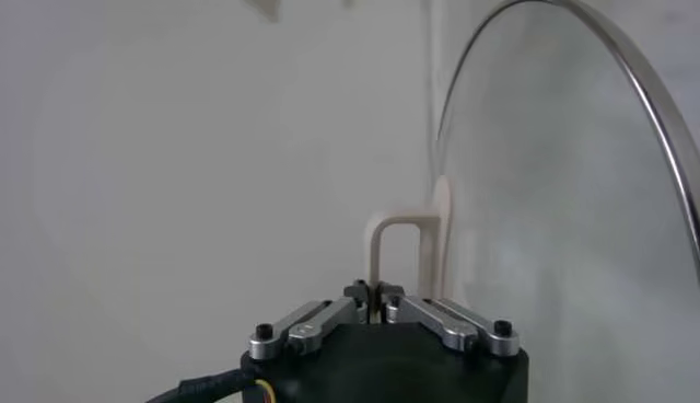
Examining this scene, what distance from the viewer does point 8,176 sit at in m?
0.547

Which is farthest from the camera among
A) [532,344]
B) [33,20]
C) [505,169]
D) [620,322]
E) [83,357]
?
[83,357]

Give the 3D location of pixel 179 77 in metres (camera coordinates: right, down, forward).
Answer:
(-0.259, -0.190, 0.533)

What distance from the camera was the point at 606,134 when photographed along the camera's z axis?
182 millimetres

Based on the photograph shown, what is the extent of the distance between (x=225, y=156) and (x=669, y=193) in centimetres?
53.6

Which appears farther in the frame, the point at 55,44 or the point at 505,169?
the point at 55,44

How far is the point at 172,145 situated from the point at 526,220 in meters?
0.511

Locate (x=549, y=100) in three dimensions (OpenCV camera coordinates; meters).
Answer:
(0.126, -0.067, 0.229)

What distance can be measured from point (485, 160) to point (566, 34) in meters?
0.153

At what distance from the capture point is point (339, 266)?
0.610 m

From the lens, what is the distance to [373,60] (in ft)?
1.759

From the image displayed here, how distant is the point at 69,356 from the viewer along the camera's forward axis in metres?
0.623

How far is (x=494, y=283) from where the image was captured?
34.7 cm

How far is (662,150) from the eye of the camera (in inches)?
6.32

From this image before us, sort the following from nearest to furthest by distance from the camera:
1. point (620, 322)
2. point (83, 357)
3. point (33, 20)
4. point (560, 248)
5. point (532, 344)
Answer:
point (620, 322) → point (560, 248) → point (532, 344) → point (33, 20) → point (83, 357)

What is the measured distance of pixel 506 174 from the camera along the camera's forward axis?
0.301m

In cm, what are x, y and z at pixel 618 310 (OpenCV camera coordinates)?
(13.6, 5.4, 18.3)

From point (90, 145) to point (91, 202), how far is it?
0.296ft

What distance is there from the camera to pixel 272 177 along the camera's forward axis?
1.879 feet

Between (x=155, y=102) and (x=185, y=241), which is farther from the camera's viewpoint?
(x=185, y=241)

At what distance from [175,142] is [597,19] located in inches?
21.59

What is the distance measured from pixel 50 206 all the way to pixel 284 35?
1.494 ft

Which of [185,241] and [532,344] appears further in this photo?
[185,241]
